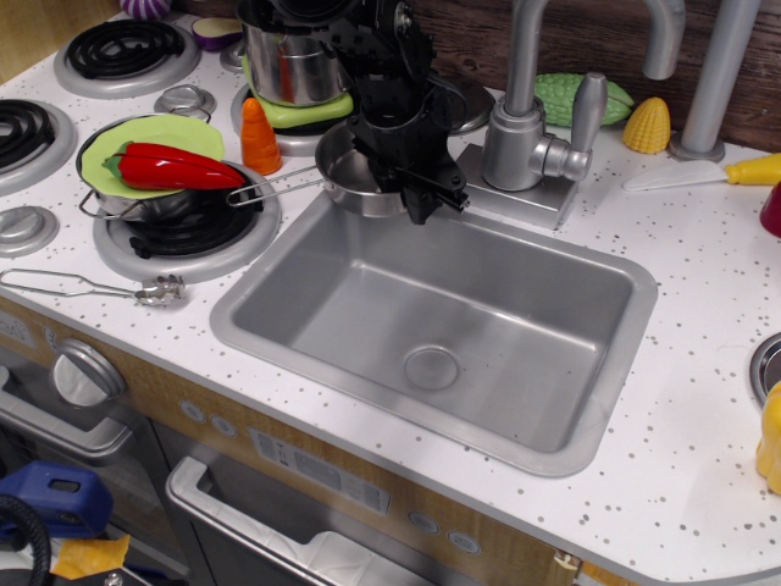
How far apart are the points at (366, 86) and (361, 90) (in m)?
0.006
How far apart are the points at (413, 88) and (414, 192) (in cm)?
7.9
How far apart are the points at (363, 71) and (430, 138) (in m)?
0.078
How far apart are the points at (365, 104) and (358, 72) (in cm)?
2.5
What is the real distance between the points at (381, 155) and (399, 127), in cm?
6.7
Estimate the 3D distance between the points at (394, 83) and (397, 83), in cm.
0.1
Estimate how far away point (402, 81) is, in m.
0.422
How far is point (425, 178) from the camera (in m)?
0.494
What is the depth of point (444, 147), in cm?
48.9
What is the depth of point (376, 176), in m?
0.525
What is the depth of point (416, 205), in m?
0.514
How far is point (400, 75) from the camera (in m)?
0.419
